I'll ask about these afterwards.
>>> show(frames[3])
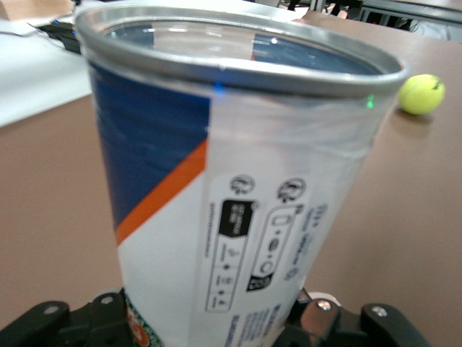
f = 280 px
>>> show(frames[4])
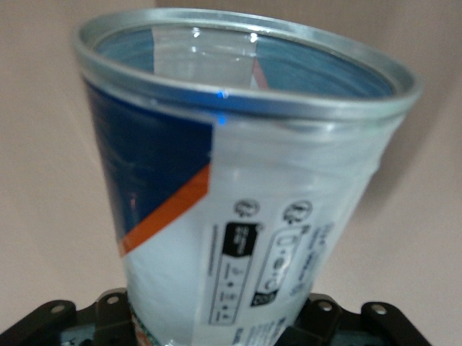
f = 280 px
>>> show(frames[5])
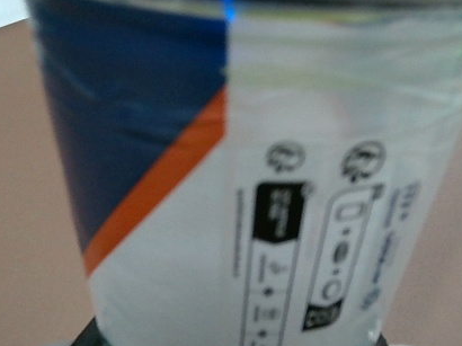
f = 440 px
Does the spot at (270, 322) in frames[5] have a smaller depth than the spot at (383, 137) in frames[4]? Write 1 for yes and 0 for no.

1

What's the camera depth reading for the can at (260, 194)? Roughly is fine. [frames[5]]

about 64 mm

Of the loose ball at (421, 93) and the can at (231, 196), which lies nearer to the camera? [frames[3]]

the can

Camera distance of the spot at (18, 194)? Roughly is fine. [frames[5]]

about 306 mm

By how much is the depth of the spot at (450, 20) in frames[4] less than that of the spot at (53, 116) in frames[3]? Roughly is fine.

319 mm

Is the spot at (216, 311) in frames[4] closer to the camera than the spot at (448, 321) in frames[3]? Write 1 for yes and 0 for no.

1

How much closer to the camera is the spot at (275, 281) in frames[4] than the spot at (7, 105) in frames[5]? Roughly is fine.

305 mm

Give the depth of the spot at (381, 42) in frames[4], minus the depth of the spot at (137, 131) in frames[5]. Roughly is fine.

40 mm

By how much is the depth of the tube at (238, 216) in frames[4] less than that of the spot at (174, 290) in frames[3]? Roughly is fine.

28 mm

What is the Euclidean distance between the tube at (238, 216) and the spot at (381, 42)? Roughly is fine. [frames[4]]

about 90 mm

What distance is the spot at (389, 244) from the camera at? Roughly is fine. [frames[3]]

about 284 mm

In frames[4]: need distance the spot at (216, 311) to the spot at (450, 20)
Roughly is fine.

about 121 mm

